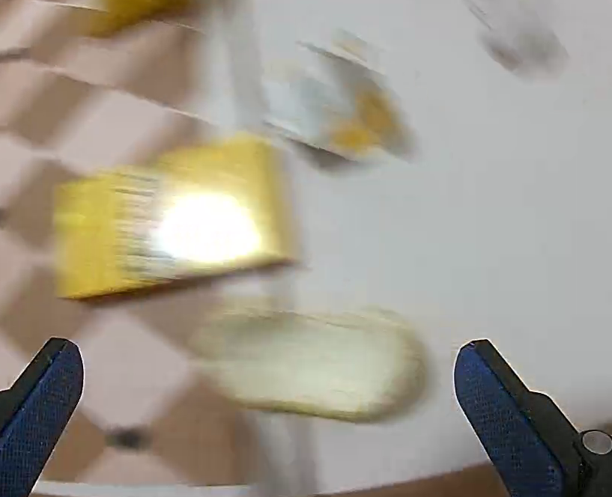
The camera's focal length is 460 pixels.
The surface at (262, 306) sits 7 inches from the camera.
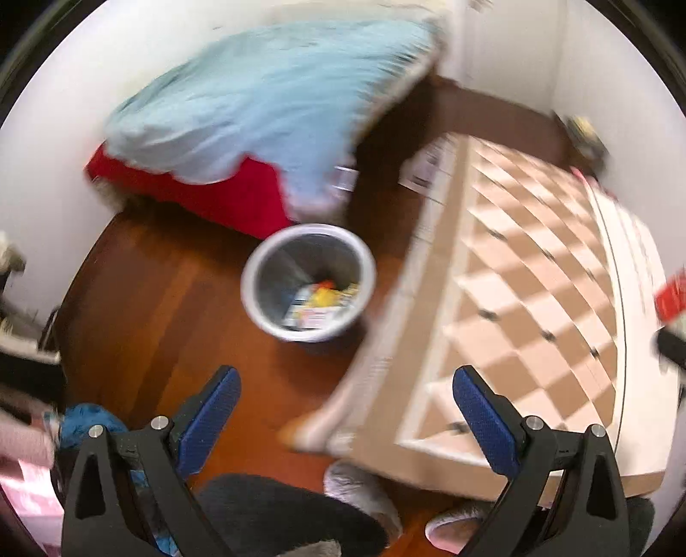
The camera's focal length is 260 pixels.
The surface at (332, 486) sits 19 inches from the camera.
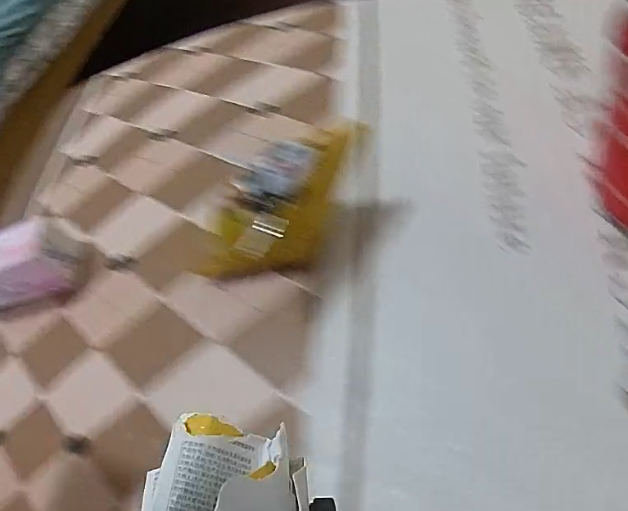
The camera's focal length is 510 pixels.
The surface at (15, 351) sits 12 inches from the camera.
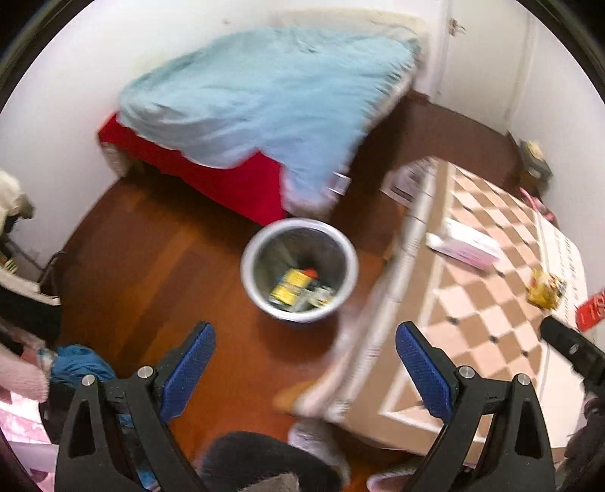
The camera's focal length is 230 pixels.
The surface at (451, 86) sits 59 inches from the camera.
